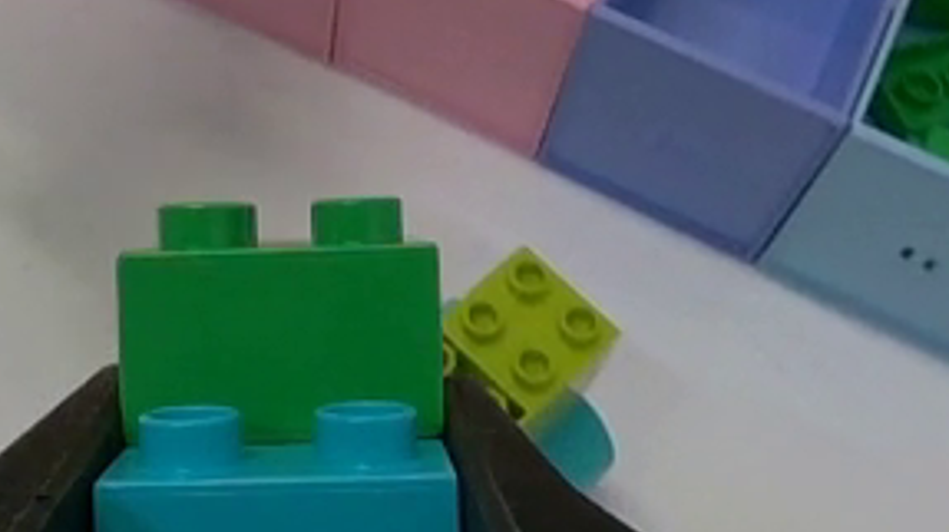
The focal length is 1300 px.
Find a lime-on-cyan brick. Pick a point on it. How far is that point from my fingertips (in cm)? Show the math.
Where the fingertips would meet: at (288, 405), depth ~ 14.9 cm
Lime-on-cyan brick: at (279, 332), depth ~ 12.6 cm
Forward = object depth - fingertip depth = 12.6 - 14.9 = -2.3 cm
Right of the fingertips ~ 0.0 cm
Down from the fingertips ~ -1.0 cm
Distance = sqrt(forward**2 + right**2 + down**2) = sqrt((-2.3)**2 + 0.0**2 + (-1.0)**2) = 2.5 cm
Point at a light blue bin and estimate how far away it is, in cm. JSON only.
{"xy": [947, 256], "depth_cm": 35.7}
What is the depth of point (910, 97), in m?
0.420
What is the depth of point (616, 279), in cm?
39.7
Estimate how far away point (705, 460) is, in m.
0.369
